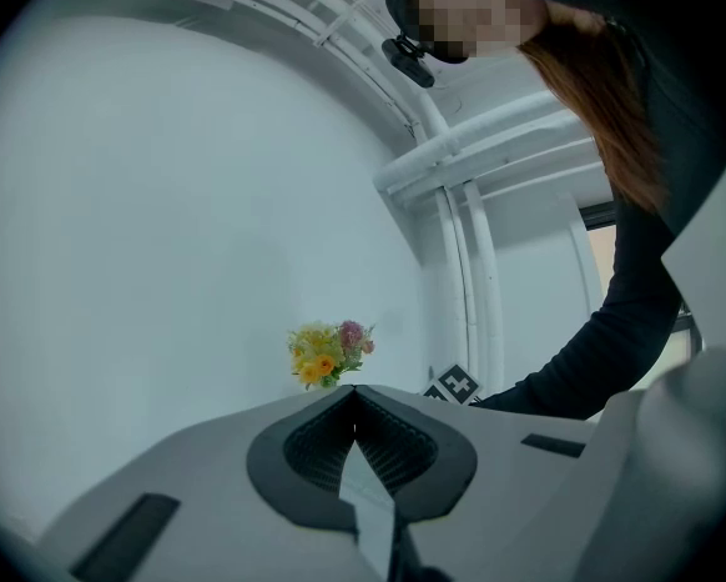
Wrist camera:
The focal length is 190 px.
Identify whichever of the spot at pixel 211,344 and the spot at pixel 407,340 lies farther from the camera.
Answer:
The spot at pixel 407,340.
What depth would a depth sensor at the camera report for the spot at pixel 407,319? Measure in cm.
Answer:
Roughly 114.5 cm.
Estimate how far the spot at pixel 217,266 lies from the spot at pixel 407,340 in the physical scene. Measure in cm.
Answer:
Roughly 101.8 cm.
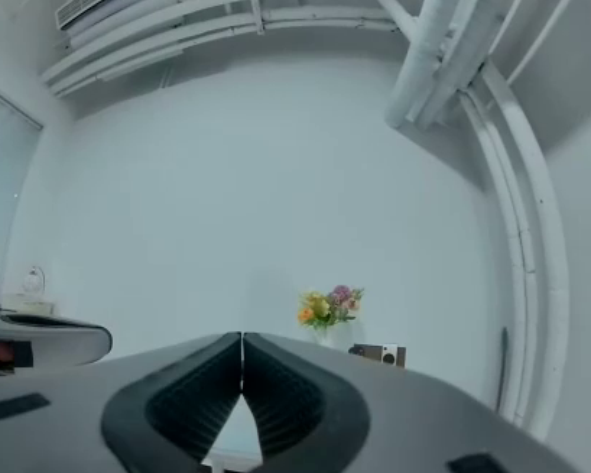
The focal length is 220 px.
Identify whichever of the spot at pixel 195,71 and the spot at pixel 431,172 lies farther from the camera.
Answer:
The spot at pixel 195,71.
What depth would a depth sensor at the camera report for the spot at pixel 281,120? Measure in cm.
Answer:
Roughly 120.9 cm.
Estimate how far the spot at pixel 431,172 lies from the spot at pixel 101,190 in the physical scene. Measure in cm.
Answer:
Roughly 209.6 cm.
